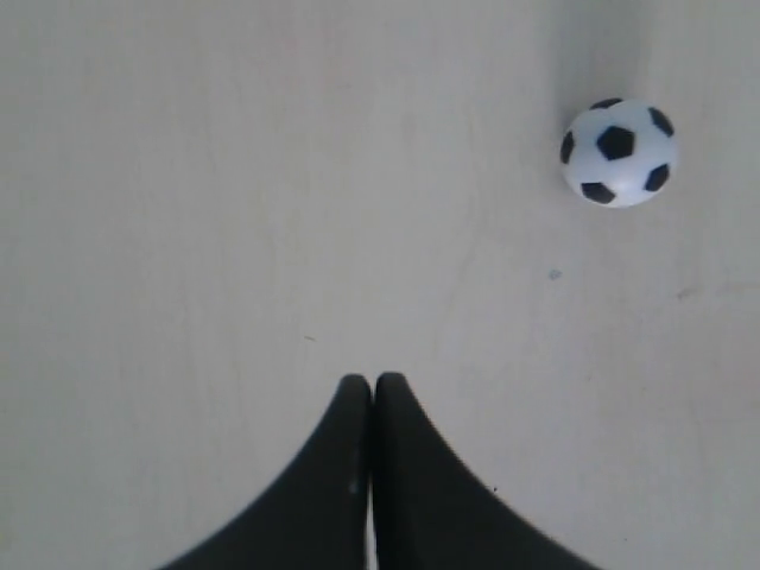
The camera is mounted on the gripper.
Question: What's the fingertip-to-target distance if the target is the soccer ball? Answer in cm. Reply in plain English.
Answer: Roughly 11.5 cm.

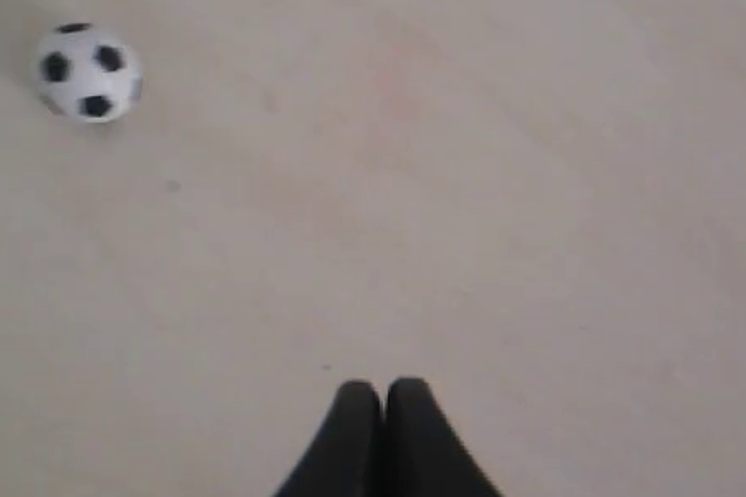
Question: What's the fingertip-to-target distance if the target is the soccer ball? Answer in cm. Reply in plain English.
Answer: Roughly 20.7 cm.

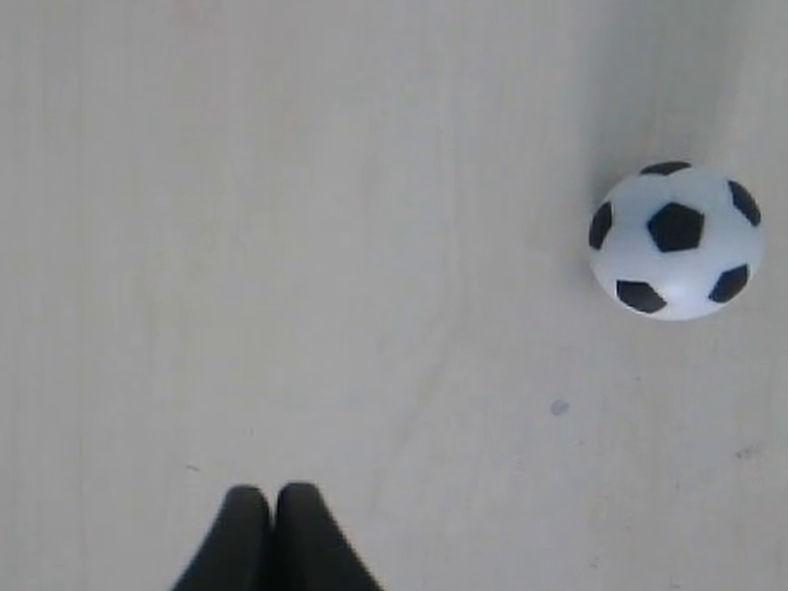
Question: What's the fingertip-to-target distance if the target is the soccer ball? Answer in cm. Reply in plain English.
Answer: Roughly 11.3 cm.

